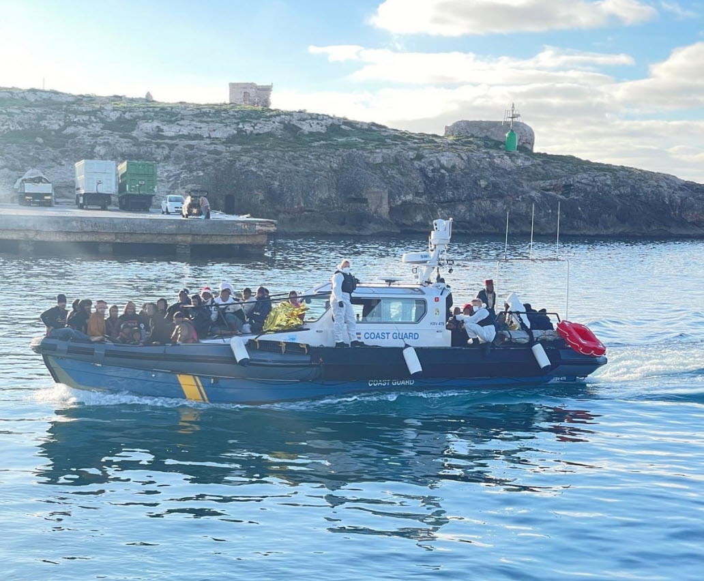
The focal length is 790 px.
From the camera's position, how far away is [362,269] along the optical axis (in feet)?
144

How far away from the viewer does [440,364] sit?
18203mm

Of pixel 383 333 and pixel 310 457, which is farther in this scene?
pixel 383 333

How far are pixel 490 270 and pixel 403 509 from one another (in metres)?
35.0

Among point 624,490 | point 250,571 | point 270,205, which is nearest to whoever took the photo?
point 250,571

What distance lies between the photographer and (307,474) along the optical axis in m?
13.6

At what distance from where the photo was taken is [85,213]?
51.8m

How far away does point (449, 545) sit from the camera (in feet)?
36.0

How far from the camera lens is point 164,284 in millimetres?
34562

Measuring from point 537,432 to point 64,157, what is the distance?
211 feet

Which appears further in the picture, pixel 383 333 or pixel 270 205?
pixel 270 205

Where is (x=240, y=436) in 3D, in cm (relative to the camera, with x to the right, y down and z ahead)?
(-219, 288, 1548)

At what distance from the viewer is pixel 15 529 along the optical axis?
11031 millimetres

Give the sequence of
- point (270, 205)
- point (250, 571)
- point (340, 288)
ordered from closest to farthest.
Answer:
point (250, 571) → point (340, 288) → point (270, 205)

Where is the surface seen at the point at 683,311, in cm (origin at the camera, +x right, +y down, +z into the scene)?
(1387, 87, 3291)

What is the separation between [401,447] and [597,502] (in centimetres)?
394

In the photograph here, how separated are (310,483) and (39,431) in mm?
5816

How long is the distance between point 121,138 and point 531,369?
64.8 metres

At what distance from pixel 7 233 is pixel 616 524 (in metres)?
39.5

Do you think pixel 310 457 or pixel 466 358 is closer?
pixel 310 457

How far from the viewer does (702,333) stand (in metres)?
27.6

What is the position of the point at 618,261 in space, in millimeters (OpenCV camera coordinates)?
(19047, -2073, 56281)

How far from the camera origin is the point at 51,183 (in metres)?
59.5
